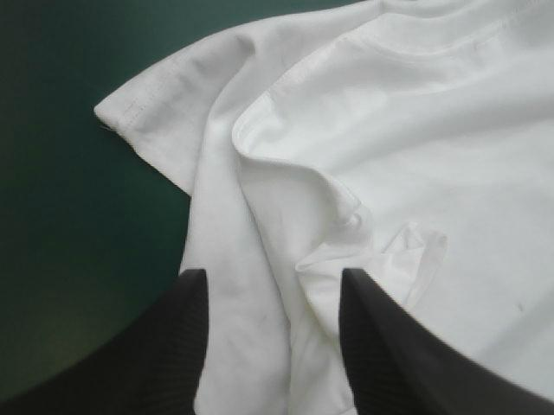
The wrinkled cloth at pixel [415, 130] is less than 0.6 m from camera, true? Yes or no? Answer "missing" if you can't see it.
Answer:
Yes
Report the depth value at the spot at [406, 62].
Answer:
The spot at [406, 62] sits about 0.27 m away.
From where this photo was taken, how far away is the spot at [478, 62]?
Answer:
Roughly 0.27 m from the viewpoint.
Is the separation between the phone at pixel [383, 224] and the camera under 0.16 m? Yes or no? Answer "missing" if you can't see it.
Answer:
missing
